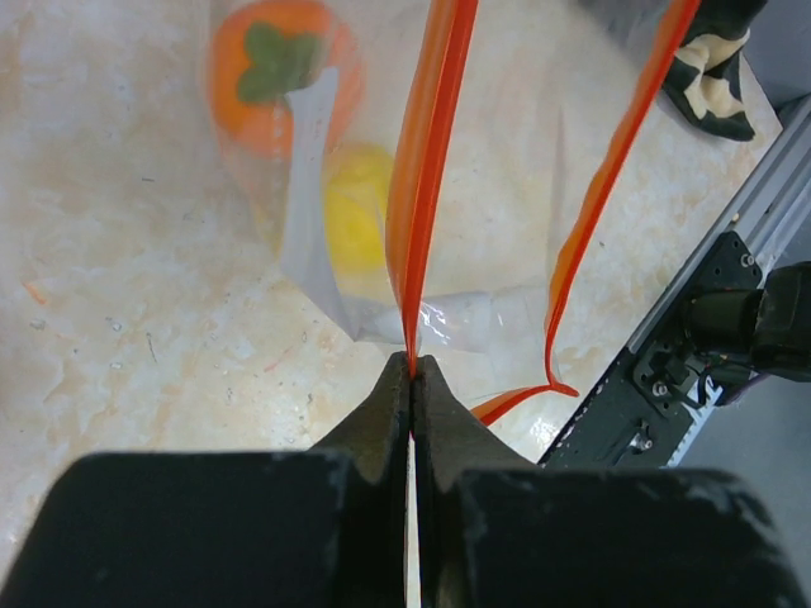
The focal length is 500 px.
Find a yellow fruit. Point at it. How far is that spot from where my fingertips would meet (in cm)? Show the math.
Where the fingertips would meet: at (415, 368), depth ≈ 14.9 cm
Yellow fruit: at (359, 170), depth ≈ 34.8 cm
Ahead = object depth - fingertip depth = 34.8 - 14.9 = 19.9 cm
Right of the fingertips ≈ -3.8 cm
Down from the fingertips ≈ -11.4 cm
Straight-line distance = √(ahead² + right² + down²) = √(19.9² + (-3.8)² + (-11.4)²) = 23.2 cm
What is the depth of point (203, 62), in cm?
31.5
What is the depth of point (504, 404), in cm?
40.7
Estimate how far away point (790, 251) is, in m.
0.544
